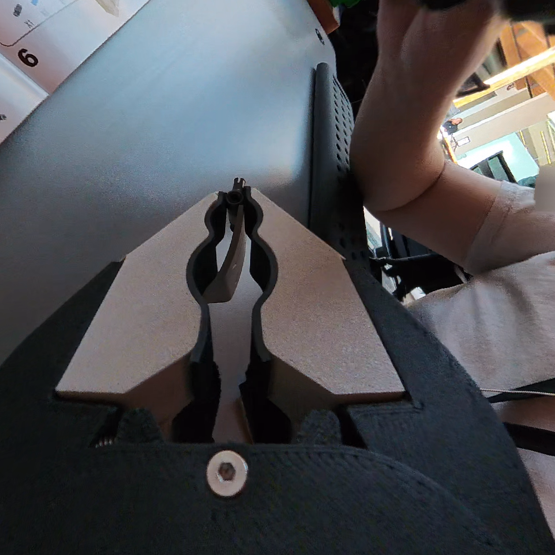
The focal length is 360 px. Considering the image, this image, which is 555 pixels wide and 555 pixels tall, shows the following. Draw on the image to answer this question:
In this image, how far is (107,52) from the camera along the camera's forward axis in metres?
0.171

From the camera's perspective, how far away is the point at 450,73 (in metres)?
0.203

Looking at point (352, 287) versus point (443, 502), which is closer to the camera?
point (443, 502)

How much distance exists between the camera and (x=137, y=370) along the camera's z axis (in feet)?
0.227

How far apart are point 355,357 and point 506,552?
3.1cm

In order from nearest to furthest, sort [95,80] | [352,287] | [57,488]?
1. [57,488]
2. [352,287]
3. [95,80]

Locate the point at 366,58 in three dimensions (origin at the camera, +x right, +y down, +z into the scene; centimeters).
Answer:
(25.7, -64.0, 98.7)

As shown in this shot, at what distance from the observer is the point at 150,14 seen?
212 mm

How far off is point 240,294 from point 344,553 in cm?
17.2

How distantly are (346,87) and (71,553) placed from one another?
124.0 cm

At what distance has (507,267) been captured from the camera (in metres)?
0.379

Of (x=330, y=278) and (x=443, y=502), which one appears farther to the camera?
(x=330, y=278)

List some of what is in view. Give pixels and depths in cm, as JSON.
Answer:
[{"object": "grey worktop", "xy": [144, 121], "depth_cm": 18.3}]

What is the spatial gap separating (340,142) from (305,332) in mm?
394

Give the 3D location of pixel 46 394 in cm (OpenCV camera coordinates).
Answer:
(-4.2, 2.1, 6.4)

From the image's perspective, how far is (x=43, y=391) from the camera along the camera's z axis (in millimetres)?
64

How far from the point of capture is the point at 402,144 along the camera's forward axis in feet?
0.977

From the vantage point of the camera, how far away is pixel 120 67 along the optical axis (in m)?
0.176
